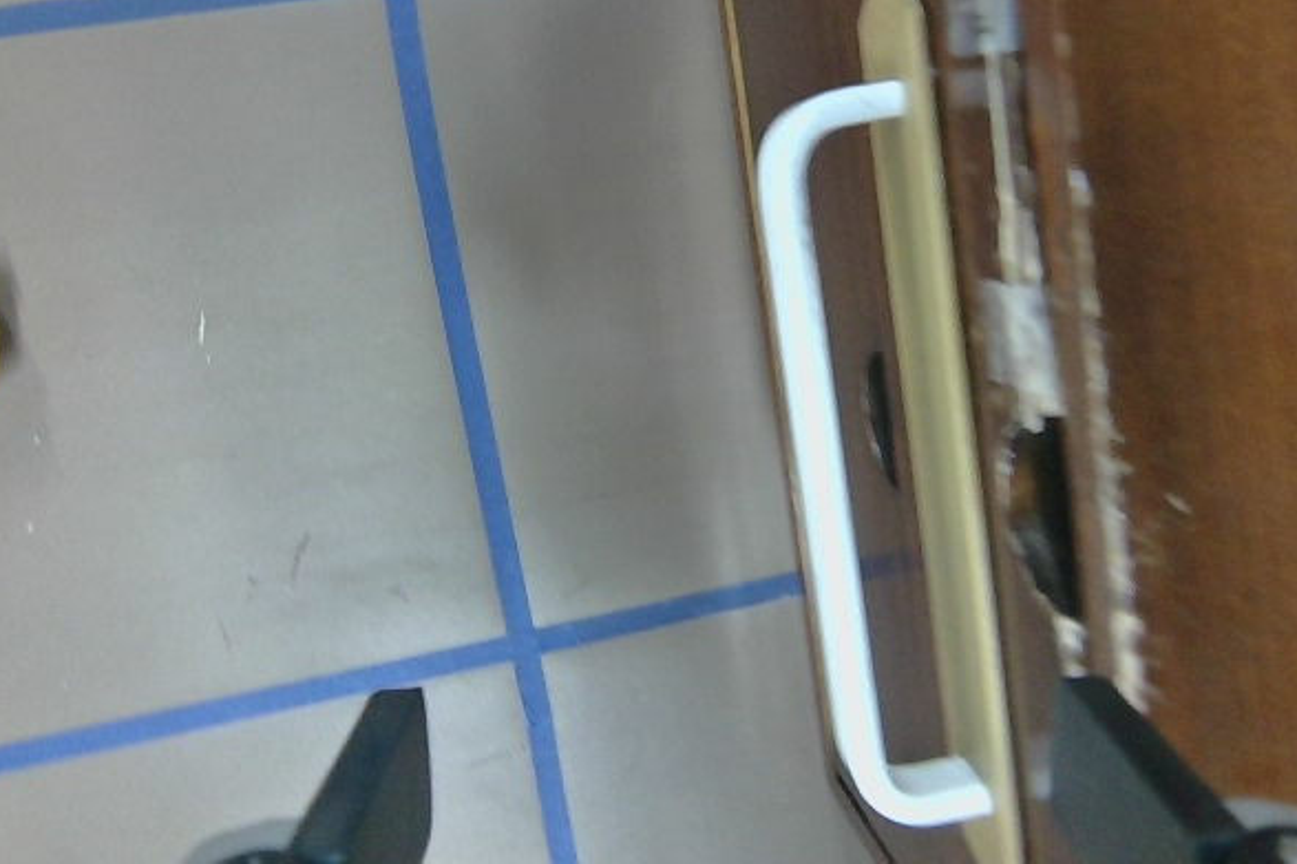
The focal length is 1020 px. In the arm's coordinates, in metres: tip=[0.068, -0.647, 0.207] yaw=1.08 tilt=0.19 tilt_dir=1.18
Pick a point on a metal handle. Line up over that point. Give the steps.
Metal handle: pixel (935, 792)
Spot straight below the gripper: (583, 443)
Gap right in the image ≈ 0.063 m
Gap up in the image ≈ -0.054 m
Image right, in the arm's axes = (cos(yaw), sin(yaw)) = (cos(1.08), sin(1.08)) = (0.471, 0.882)
Image up, in the arm's axes = (-sin(yaw), cos(yaw)) = (-0.882, 0.471)
Move = gap right × image right + gap up × image up = 0.063 × (0.471, 0.882) + (-0.054) × (-0.882, 0.471) = (0.077, 0.030) m
New position = tip + move = (0.068, -0.647) + (0.077, 0.030) = (0.145, -0.617) m
Distance to move = √(0.077² + 0.030²) = 0.083 m
Lined up before moving (within 0.02 m)? 0.083 ≥ 0.02, so no
